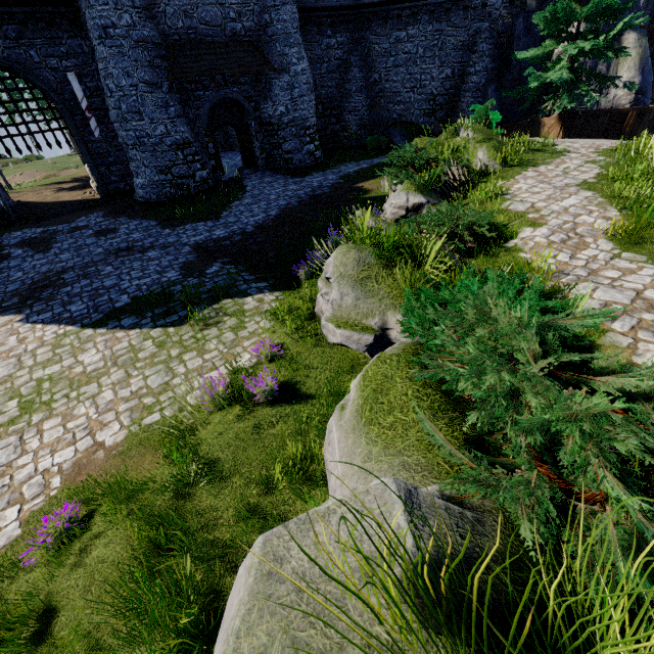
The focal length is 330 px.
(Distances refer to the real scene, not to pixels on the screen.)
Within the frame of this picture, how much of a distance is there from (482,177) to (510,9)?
17.1 meters

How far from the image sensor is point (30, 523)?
16.3 ft

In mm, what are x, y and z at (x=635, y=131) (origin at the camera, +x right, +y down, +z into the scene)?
(15296, -9715, 16234)

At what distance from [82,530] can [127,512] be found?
548 millimetres

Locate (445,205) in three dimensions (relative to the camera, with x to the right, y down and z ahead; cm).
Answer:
(255, -262, 707)

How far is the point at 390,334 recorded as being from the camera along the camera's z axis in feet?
17.5

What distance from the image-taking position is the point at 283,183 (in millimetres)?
18875

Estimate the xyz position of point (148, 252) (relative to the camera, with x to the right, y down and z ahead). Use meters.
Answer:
(-7.01, -2.91, 12.86)

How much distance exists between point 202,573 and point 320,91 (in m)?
28.0

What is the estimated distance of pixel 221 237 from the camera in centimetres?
1359

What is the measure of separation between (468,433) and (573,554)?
1133mm

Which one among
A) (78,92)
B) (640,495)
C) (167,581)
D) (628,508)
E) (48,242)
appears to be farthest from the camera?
(78,92)

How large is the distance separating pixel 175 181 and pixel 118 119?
11.6ft

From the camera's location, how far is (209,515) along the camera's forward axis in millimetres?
4410

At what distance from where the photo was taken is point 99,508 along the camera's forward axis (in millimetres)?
4938

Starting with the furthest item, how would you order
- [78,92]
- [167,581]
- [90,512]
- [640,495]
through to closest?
[78,92] > [90,512] > [167,581] > [640,495]

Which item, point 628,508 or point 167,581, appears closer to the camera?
point 628,508

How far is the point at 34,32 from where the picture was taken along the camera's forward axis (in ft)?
50.5

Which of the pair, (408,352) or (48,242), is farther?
(48,242)

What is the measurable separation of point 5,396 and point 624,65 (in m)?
31.6

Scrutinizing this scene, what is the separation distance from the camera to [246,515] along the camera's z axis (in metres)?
4.38

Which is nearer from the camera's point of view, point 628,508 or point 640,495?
point 628,508

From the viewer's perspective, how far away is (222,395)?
20.0 feet
